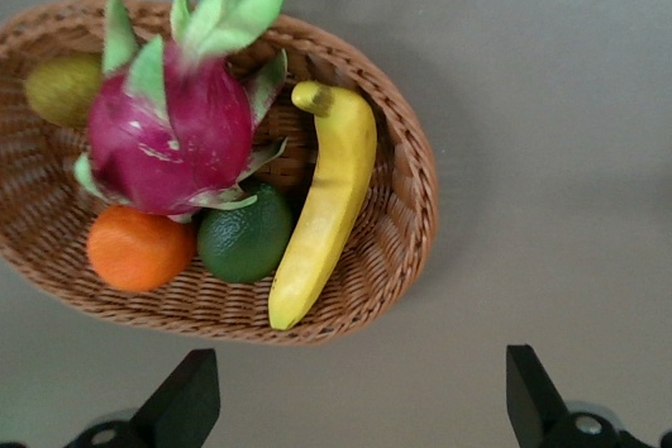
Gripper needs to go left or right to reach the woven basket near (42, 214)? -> Left.
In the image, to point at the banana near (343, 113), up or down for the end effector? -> Up.
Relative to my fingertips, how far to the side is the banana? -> 2.0 centimetres to the left.
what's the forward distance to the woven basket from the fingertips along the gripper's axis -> 21.8 centimetres.
